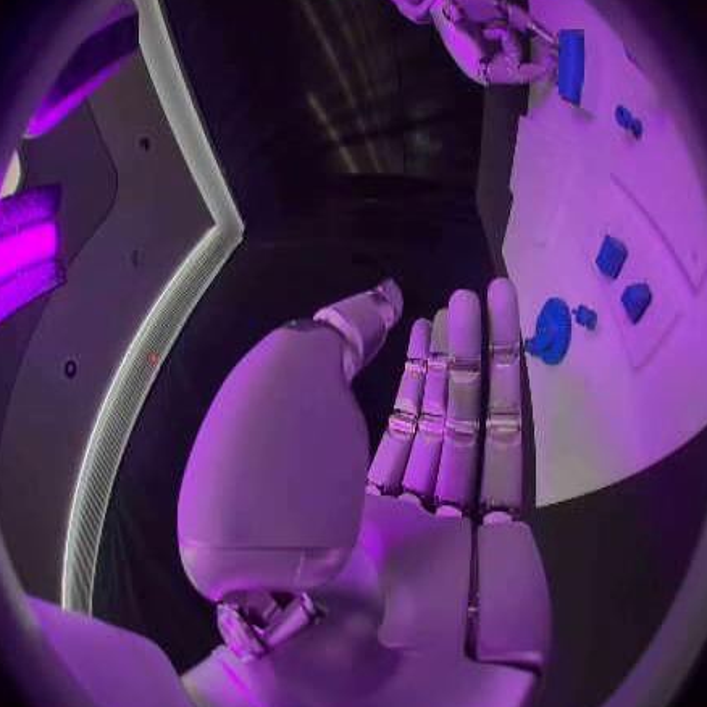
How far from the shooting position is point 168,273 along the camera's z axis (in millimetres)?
1006

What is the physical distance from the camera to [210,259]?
4.001ft

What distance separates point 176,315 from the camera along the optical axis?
39.84 inches

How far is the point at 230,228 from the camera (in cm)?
135.7

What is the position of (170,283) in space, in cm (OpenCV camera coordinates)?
(-109.3, -34.8, 101.2)

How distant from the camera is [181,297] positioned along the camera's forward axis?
1044 mm

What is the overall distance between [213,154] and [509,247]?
1951 millimetres

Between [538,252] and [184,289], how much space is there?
5.018 ft

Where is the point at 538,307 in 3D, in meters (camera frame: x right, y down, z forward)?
(0.247, -0.052, 0.228)

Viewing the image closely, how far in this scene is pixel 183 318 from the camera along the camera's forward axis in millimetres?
1046

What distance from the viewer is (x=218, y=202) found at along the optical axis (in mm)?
1286

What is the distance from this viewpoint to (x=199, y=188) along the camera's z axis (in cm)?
115.6

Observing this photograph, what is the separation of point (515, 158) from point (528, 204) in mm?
75

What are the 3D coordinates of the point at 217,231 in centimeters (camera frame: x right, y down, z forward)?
(-95.4, -69.4, 127.5)

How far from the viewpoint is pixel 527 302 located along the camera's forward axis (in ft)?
0.876

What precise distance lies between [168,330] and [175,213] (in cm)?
63.3

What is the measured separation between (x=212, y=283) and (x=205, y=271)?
0.256 ft
